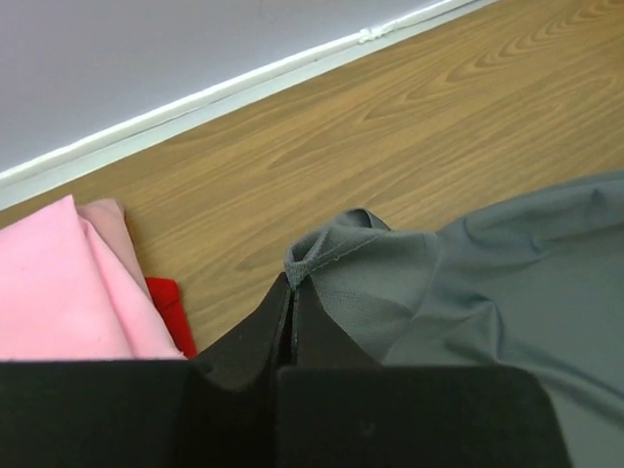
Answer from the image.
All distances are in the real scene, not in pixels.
[INFO] distance from point x=153, y=185 to point x=327, y=241: 27cm
[INFO] distance from point x=75, y=184 to point x=255, y=239: 16cm
[INFO] distance from point x=562, y=388 to point x=475, y=135: 21cm
[INFO] nearer to lens (point x=475, y=135 / point x=562, y=388): point x=562, y=388
[INFO] point x=255, y=239 distance to camera: 35cm
[INFO] depth order point x=153, y=185 vs point x=459, y=445 - farther: point x=153, y=185
[INFO] closer to viewer point x=327, y=241 vs point x=75, y=184: point x=327, y=241
